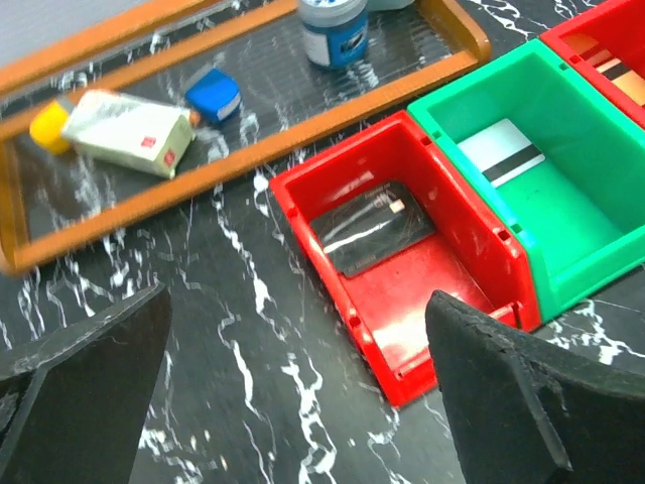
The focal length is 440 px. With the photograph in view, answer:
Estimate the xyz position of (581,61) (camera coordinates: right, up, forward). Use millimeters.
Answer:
(195, 136, 336)

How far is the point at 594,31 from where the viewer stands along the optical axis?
0.370m

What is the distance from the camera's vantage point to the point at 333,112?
417mm

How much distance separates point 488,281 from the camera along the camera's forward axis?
1.085ft

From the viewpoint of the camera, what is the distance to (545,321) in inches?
12.19

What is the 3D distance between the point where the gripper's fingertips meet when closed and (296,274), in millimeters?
227

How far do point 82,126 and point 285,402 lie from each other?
0.314 meters

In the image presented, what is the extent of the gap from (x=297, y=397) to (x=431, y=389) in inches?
3.99

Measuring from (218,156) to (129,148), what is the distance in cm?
8.4

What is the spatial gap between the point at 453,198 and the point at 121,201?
1.014ft

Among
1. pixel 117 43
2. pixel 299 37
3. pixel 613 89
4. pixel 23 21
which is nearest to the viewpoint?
pixel 117 43

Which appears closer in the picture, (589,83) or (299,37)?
(589,83)

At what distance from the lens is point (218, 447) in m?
0.327

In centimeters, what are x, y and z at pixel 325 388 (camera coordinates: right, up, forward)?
(0.2, -11.3, 33.6)

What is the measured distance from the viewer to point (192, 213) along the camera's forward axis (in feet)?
1.346

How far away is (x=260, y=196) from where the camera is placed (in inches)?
16.13

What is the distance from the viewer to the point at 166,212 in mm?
414

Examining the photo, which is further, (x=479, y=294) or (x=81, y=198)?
(x=81, y=198)

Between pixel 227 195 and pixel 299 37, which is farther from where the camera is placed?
pixel 299 37

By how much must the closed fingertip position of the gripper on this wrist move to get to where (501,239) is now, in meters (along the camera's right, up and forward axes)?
(0.126, 0.021, 0.141)

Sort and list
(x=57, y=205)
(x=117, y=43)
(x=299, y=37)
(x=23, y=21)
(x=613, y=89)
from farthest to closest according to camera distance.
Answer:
(x=299, y=37)
(x=57, y=205)
(x=23, y=21)
(x=613, y=89)
(x=117, y=43)

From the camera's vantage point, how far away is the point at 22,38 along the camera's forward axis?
352 mm

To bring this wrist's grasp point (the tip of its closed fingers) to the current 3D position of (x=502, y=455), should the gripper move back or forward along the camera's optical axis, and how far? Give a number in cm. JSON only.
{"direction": "back", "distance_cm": 5.6}

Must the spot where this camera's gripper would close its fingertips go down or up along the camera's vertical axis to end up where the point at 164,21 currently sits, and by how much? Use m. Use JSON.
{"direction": "up", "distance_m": 0.172}

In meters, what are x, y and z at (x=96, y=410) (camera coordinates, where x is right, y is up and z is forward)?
(-0.051, -0.038, 0.094)

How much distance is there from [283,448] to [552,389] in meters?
0.287

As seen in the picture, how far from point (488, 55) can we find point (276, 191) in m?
0.248
